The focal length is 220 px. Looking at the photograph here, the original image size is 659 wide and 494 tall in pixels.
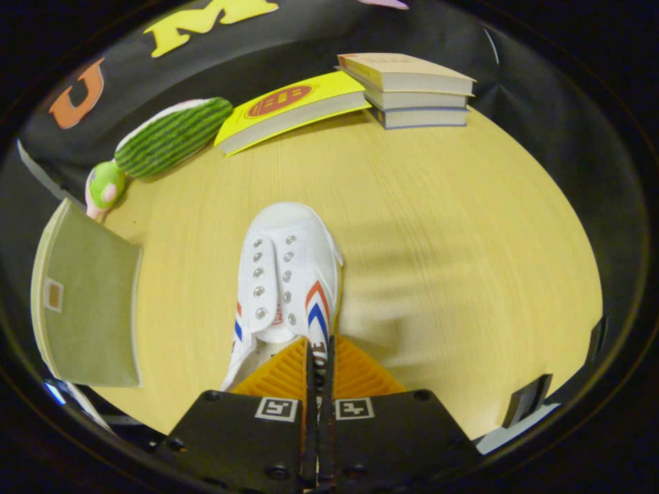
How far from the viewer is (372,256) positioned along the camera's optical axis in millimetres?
212

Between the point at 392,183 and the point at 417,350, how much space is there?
0.213 meters

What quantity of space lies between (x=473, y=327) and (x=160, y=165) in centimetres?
58.9

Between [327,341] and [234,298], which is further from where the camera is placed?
[234,298]

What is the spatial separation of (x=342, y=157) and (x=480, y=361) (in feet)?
1.092

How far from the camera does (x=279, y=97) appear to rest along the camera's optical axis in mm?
325

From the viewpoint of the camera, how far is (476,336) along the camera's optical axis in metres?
0.157

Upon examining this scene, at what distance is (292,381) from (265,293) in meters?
0.075

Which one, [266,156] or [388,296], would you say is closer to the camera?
[388,296]

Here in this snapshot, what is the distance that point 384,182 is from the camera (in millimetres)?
256

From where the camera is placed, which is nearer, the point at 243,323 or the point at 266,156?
the point at 243,323

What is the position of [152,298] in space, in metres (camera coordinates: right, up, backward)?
(-0.241, -0.080, -0.222)

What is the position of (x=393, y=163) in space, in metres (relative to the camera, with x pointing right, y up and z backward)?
(0.087, 0.129, -0.270)

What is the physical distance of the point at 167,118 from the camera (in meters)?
0.257

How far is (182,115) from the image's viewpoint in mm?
272

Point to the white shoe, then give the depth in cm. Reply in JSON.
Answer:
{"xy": [286, 274], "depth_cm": 15.9}

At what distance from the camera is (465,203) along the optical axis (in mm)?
225

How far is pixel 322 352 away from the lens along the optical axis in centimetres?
12.3
